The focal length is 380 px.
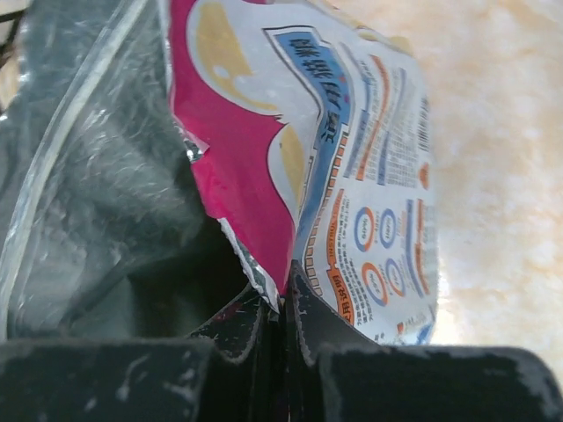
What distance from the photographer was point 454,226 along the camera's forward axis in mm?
395

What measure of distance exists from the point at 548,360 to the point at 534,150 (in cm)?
21.4

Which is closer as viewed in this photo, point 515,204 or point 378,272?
point 378,272

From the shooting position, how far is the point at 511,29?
1.287 ft

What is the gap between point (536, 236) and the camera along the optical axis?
0.380 meters

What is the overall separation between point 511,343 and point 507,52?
0.304 meters

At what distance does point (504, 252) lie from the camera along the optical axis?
38.5 cm

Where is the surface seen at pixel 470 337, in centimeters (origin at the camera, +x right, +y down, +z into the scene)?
(19.7, 13.2, 38.8)

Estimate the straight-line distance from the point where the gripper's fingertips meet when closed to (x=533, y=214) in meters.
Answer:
0.348

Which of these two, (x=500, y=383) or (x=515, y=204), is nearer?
(x=500, y=383)

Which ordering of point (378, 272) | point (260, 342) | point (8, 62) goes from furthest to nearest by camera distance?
point (8, 62) > point (378, 272) > point (260, 342)

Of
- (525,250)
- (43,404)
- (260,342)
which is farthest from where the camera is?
(525,250)

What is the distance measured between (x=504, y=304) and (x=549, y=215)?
10.2cm

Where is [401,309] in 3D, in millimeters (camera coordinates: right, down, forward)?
(58, 47, 181)

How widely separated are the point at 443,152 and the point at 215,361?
412 mm

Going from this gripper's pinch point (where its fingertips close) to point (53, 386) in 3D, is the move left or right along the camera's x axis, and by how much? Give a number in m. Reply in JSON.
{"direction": "left", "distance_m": 0.019}

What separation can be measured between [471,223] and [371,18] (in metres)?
0.251

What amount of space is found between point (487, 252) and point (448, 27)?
245mm

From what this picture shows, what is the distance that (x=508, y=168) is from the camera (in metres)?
0.388

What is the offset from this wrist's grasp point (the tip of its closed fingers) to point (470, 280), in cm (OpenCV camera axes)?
(19.7, 5.2, 24.1)

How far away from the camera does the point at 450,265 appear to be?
394 millimetres

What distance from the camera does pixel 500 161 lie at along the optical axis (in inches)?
15.33

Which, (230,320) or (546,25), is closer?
(230,320)

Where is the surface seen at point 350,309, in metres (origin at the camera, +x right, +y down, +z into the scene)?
(0.029, 0.041, 0.156)

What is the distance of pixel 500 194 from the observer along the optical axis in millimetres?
388

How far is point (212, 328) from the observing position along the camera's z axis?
0.081 meters

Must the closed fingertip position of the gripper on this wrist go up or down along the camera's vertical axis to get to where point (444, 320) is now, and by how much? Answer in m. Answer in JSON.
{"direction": "down", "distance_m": 0.094}
